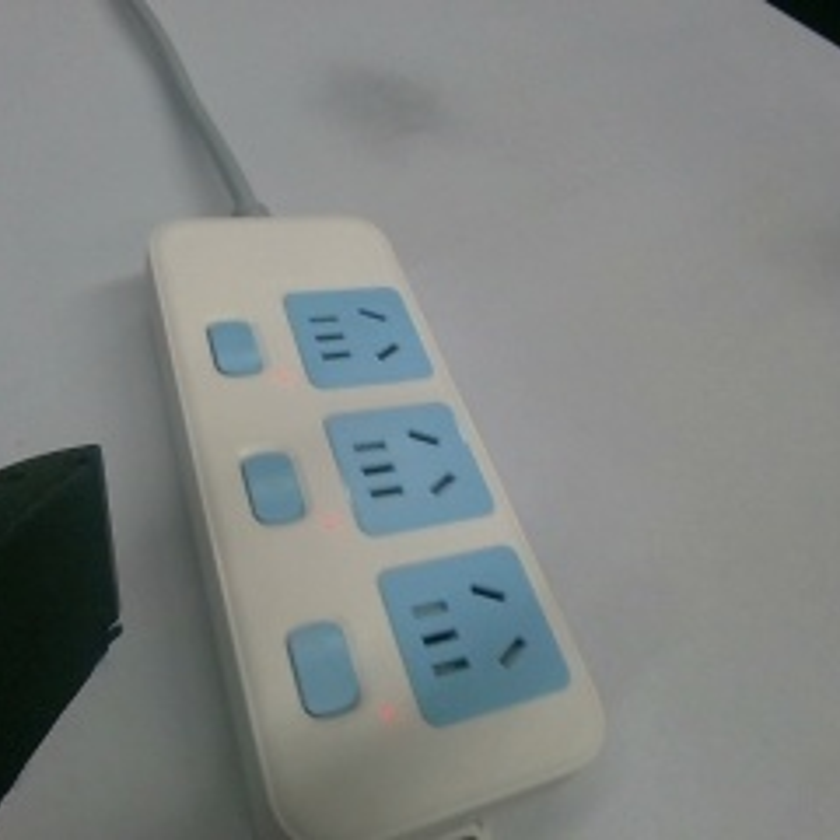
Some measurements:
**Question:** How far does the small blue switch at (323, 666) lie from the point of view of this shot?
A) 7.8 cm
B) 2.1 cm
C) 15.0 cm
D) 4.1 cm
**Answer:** C

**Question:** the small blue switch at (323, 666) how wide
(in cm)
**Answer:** 1.2 cm

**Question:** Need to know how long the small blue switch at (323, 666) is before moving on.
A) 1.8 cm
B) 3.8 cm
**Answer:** A

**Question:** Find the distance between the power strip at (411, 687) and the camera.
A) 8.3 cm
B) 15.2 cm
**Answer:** B

